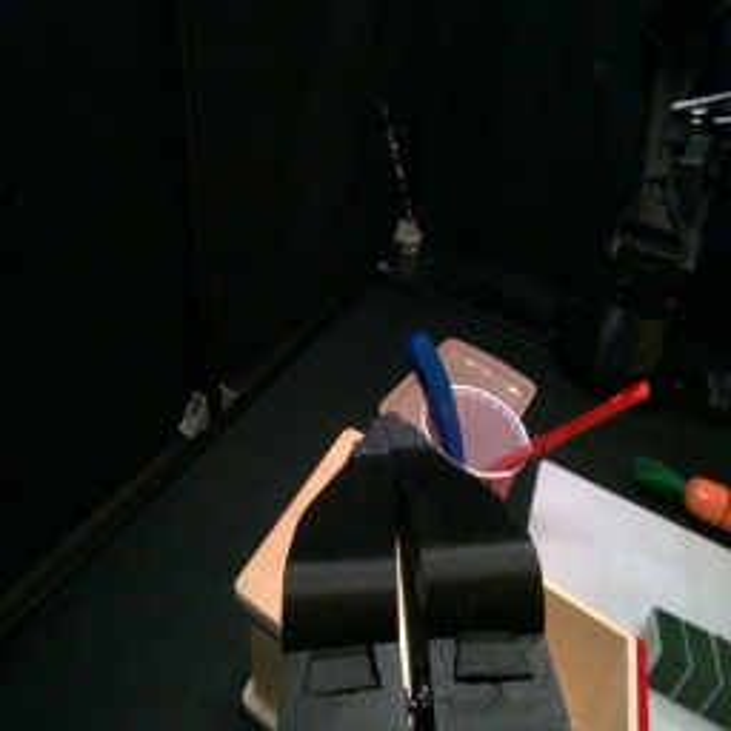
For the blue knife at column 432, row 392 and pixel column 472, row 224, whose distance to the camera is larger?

Probably pixel column 472, row 224.

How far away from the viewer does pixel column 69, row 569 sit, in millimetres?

355 millimetres.

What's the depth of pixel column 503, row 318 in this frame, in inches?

It's roughly 29.2 inches from the lens.

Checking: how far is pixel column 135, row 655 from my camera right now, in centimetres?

It's about 32.5 centimetres away.

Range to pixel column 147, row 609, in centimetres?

Approximately 34.9 centimetres.

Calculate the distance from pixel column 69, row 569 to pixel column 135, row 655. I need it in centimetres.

Just about 8.4 centimetres.

